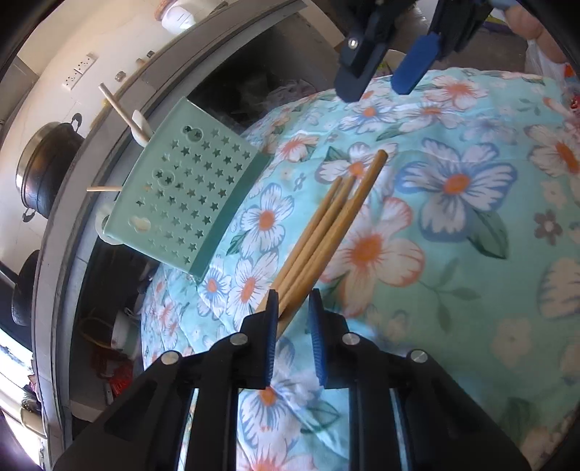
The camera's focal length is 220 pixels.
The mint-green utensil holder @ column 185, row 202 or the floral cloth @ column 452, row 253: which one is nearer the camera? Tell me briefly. The floral cloth, I think.
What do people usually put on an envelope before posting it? A postage stamp.
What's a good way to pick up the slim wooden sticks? Grip them gently around the middle.
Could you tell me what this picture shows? Dark gripper fingers are at some slim wooden sticks above a flower-patterned tablecloth, with a pale green holder and some pots in the background.
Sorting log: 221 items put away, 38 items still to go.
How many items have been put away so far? 221 items
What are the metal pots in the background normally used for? Cooking food.
